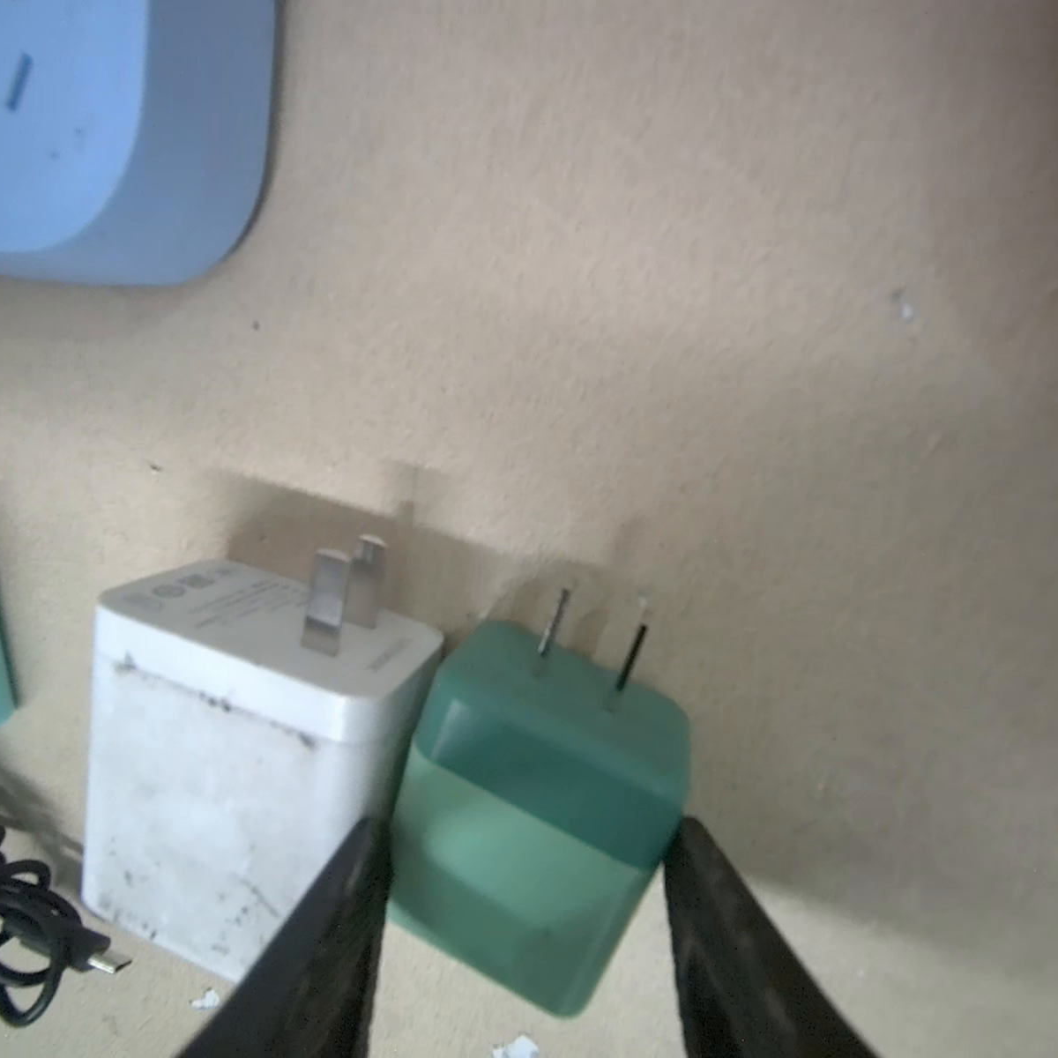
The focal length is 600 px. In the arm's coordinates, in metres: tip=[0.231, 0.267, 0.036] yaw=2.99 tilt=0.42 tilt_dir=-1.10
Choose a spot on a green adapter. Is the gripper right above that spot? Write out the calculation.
Green adapter: pixel (542, 795)
Where the gripper would land: (523, 862)
Error right in the image ≈ 0.005 m
Error up in the image ≈ 0.014 m
Image right, in the arm's axes = (cos(yaw), sin(yaw)) = (cos(2.99), sin(2.99)) = (-0.989, 0.151)
Image up, in the arm's axes = (-sin(yaw), cos(yaw)) = (-0.151, -0.989)
Move = error right * image right + error up * image up = 0.005 * (-0.989, 0.151) + 0.014 * (-0.151, -0.989) = (-0.007, -0.013) m
New position = tip + move = (0.231, 0.267) + (-0.007, -0.013) = (0.224, 0.254) m
Length of the move = sqrt((-0.007)^2 + (-0.013)^2) = 0.015 m
Lined up (within 0.02 m)? 0.015 < 0.02, so yes
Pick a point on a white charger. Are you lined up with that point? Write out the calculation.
White charger: pixel (260, 681)
Where the gripper would land: (523, 862)
Error right in the image ≈ -0.038 m
Error up in the image ≈ 0.028 m
Image right, in the arm's axes = (cos(yaw), sin(yaw)) = (cos(2.99), sin(2.99)) = (-0.989, 0.151)
Image up, in the arm's axes = (-sin(yaw), cos(yaw)) = (-0.151, -0.989)
Move = error right * image right + error up * image up = -0.038 * (-0.989, 0.151) + 0.028 * (-0.151, -0.989) = (0.033, -0.033) m
New position = tip + move = (0.231, 0.267) + (0.033, -0.033) = (0.264, 0.234) m
Length of the move = sqrt(0.033^2 + (-0.033)^2) = 0.047 m
Lined up (within 0.02 m)? 0.047 >= 0.02, so no
